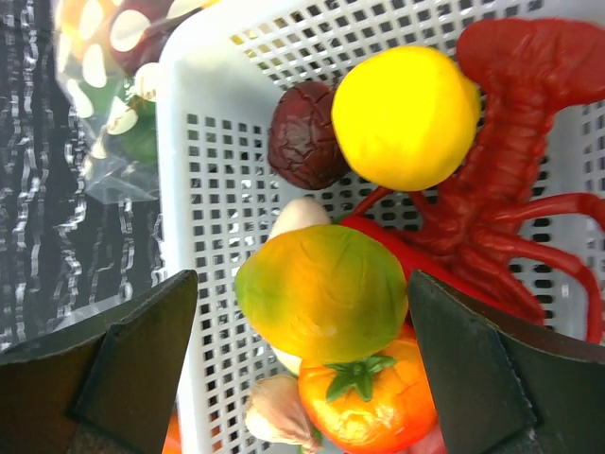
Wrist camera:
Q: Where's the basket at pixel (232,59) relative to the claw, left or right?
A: Left
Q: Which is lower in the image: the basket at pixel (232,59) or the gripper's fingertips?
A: The gripper's fingertips
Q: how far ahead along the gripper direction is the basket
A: 6.0 in
